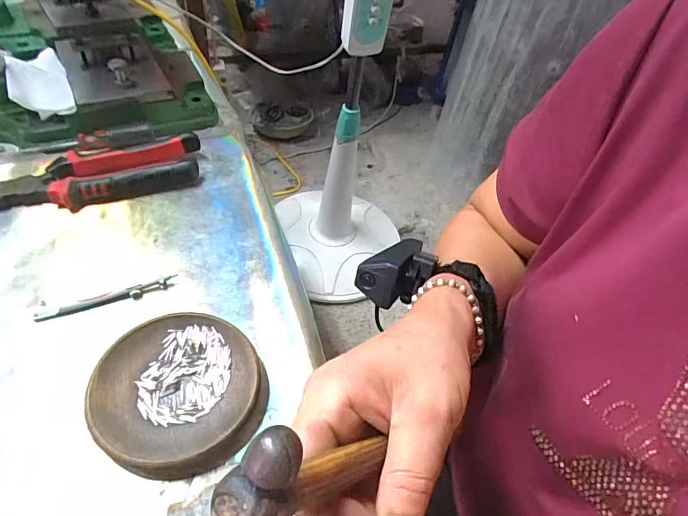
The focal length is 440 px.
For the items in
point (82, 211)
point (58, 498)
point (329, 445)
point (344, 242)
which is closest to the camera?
point (329, 445)

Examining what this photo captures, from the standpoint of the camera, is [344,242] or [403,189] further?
[403,189]

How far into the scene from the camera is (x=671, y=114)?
0.198 m

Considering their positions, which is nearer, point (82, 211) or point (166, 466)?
point (166, 466)

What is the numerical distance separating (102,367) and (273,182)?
40.32 inches

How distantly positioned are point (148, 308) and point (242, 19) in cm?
176.9

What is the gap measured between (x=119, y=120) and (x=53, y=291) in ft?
0.735

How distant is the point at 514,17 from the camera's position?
3.072 ft

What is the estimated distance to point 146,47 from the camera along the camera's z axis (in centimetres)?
55.6

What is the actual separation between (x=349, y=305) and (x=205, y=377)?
715 millimetres

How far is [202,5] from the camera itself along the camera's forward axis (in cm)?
103.2

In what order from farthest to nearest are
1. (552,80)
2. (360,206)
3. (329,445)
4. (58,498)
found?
(360,206)
(552,80)
(58,498)
(329,445)

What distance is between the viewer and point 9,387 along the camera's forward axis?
0.311 m

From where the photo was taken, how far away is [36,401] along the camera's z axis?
1.010 feet

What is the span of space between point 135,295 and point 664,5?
0.391 m

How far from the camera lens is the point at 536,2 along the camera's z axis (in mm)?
884

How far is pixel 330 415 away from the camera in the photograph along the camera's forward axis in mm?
183

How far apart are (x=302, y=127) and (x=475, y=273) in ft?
4.027

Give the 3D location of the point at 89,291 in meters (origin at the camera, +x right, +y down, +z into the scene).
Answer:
(-0.208, 0.028, 0.363)

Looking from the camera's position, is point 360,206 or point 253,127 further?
point 253,127

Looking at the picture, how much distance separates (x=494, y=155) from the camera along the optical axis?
111.0 centimetres

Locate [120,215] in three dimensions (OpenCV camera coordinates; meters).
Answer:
(-0.213, -0.040, 0.421)

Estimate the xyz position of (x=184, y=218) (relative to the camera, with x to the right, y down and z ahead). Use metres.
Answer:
(-0.156, -0.038, 0.434)
